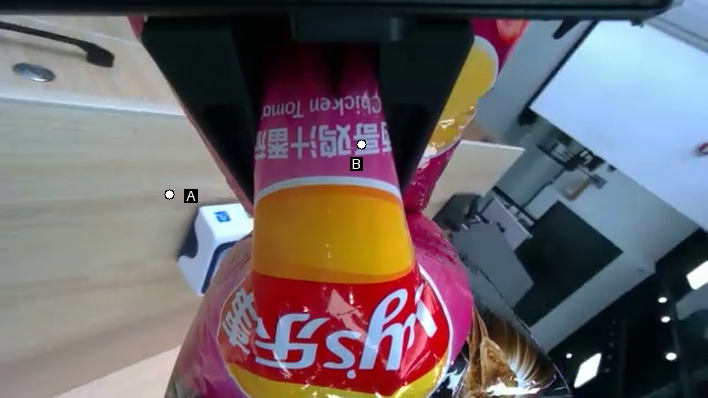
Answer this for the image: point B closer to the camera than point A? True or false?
True.
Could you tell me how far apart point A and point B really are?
40.2cm.
